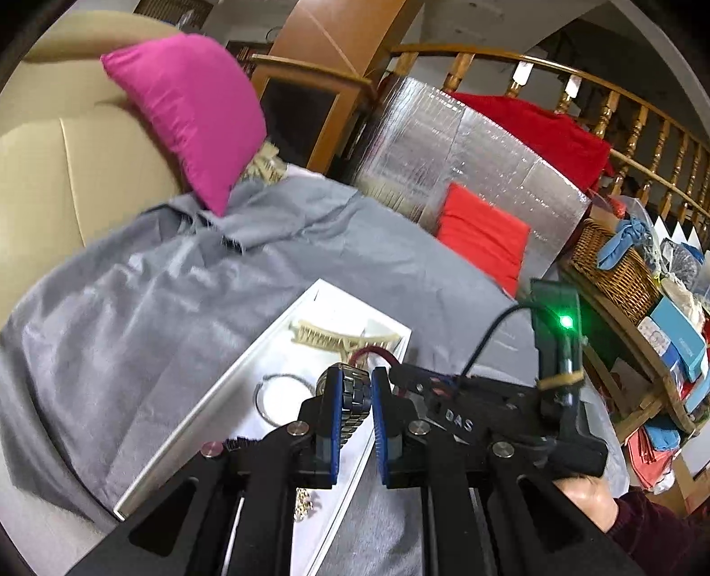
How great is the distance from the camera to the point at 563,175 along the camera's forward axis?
0.875 metres

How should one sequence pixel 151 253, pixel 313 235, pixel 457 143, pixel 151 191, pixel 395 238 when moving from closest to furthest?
pixel 151 253 < pixel 151 191 < pixel 313 235 < pixel 395 238 < pixel 457 143

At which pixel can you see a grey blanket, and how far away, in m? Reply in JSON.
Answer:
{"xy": [151, 310], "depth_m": 0.253}

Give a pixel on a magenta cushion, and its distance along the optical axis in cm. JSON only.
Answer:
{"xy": [191, 113], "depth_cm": 31.9}

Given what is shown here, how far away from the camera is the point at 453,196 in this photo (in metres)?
1.016

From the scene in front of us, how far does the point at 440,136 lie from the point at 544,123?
0.486 meters

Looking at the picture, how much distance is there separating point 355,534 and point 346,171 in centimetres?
117.0

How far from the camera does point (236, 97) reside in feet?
1.429

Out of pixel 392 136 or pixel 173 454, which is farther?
pixel 392 136

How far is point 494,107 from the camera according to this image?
848 millimetres

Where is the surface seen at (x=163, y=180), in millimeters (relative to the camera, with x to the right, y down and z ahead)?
(-335, -196, 375)

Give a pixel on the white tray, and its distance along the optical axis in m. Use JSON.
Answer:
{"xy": [245, 355], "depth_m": 0.226}

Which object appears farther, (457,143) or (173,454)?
(457,143)

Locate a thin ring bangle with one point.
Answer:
[274, 396]

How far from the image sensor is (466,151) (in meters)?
0.961

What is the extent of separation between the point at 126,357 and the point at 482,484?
0.297 meters

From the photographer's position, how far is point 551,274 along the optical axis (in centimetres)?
112.9

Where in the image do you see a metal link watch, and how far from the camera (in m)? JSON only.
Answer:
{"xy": [351, 400], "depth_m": 0.116}

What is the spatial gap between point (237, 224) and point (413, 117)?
869 millimetres

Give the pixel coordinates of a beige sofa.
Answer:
[52, 176]

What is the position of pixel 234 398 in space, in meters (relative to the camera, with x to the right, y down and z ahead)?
(-0.112, 0.101, 0.223)

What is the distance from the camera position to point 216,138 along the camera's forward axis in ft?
1.281

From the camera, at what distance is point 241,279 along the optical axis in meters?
0.389
